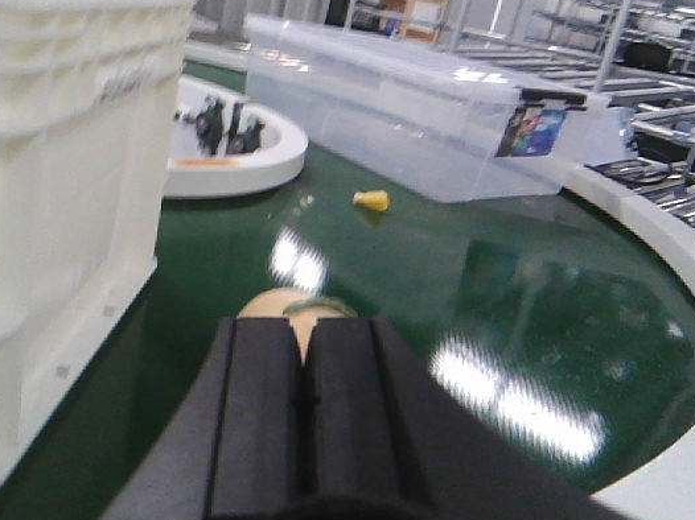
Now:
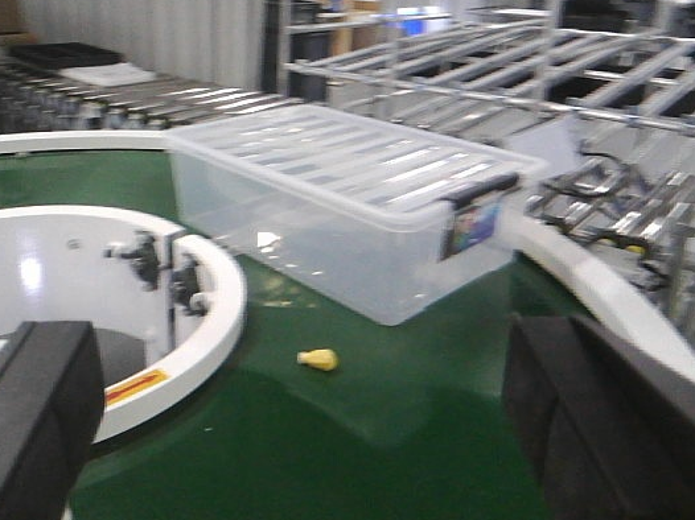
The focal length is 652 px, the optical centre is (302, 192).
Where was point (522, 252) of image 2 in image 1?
[570, 189]
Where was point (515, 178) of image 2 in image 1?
[584, 98]
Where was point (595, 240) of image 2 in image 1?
hidden
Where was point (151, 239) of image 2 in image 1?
[219, 105]
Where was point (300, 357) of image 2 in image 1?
[356, 196]
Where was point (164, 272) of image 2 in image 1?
[225, 138]
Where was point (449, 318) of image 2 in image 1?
[497, 209]
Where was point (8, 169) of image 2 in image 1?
hidden
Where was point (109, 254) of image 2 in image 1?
[177, 117]
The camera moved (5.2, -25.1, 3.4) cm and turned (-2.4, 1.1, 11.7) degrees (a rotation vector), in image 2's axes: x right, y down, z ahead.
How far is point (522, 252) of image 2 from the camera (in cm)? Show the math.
In image 1: (570, 189)
Lens distortion: small
Corrected for the turn = (570, 189) rotated by (2.4, -1.1, -11.7) degrees = (547, 109)
Parallax in y = 109 - 252 = -143 px
Pixels from centre = 109 - 192 = -83 px
Depth = (focal length * move down - pixels from centre * move ahead) / parallax = (652 * (-25.1) - (-83) * 3.4) / (-143) = (-16365.2 - (-282.2)) / (-143) = -16083 / (-143) = 112.5 cm
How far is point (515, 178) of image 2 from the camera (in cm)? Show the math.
In image 1: (584, 98)
Lens distortion: small
Corrected for the turn = (584, 98) rotated by (2.4, -1.1, -11.7) degrees = (544, 17)
Parallax in y = 17 - 178 = -161 px
Pixels from centre = 17 - 192 = -175 px
Depth = (focal length * move down - pixels from centre * move ahead) / parallax = (652 * (-25.1) - (-175) * 3.4) / (-161) = (-16365.2 - (-595)) / (-161) = -15770.2 / (-161) = 98.0 cm
